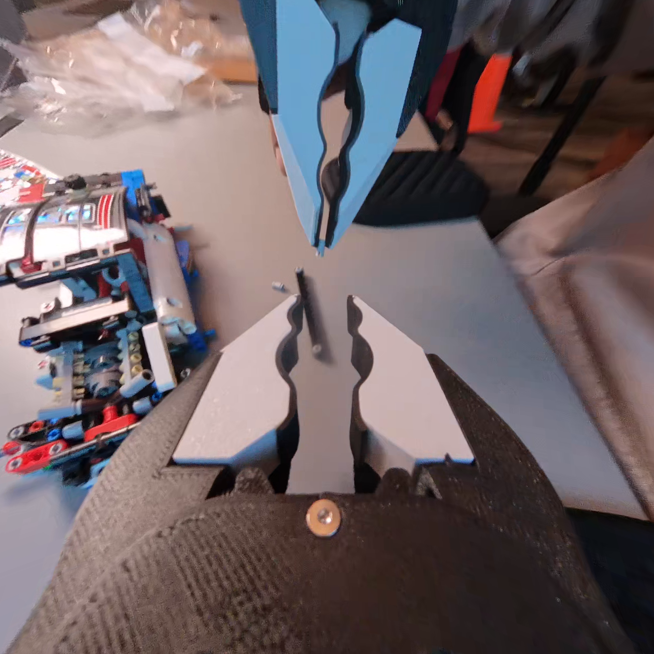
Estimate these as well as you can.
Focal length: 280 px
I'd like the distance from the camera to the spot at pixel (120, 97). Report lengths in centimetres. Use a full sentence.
The camera is separated from the spot at pixel (120, 97) by 39.0 centimetres.
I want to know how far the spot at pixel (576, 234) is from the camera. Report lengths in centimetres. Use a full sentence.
The camera sees the spot at pixel (576, 234) at a depth of 26.2 centimetres.
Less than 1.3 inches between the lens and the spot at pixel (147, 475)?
No
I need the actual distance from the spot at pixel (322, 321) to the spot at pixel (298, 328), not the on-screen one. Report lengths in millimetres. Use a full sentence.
As the crow flies, the spot at pixel (322, 321) to the spot at pixel (298, 328) is 96 millimetres.
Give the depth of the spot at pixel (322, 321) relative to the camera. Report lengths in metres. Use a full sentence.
From the lens, the spot at pixel (322, 321) is about 0.222 metres away.
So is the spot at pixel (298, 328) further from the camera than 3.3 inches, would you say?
Yes
